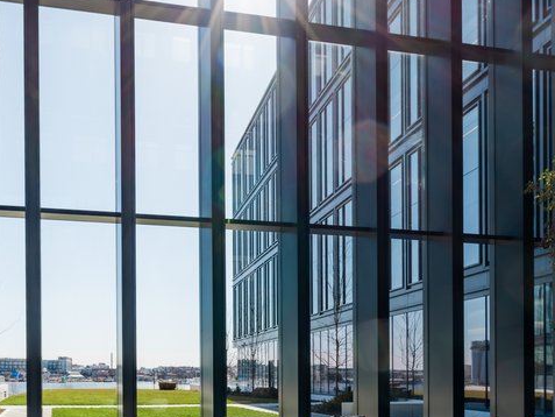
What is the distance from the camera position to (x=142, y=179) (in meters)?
13.3

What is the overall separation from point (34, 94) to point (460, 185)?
736 cm

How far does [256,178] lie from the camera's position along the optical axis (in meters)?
14.2

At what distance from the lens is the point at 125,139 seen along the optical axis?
42.9 feet

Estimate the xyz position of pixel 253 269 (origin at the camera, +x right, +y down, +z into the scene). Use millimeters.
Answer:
(-427, 1079, 14034)

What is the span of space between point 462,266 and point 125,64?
6.69 m

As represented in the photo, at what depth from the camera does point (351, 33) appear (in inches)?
558

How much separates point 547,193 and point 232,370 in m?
6.18

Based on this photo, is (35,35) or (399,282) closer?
(35,35)

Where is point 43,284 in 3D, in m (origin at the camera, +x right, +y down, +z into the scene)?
(-3.65, 1.20, 12.58)

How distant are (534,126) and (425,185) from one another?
277 centimetres

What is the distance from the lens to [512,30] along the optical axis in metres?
15.0

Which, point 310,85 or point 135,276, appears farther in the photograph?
point 310,85

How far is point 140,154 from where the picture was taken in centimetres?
1344

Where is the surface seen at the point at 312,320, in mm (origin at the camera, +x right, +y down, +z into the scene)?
(714, 2290, 16136)

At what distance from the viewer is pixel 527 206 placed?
1458cm

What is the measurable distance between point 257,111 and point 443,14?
3.92 meters

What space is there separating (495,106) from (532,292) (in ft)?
12.0

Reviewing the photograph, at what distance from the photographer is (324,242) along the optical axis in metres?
15.7

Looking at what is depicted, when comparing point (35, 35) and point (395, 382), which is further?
point (395, 382)

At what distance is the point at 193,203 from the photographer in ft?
44.4
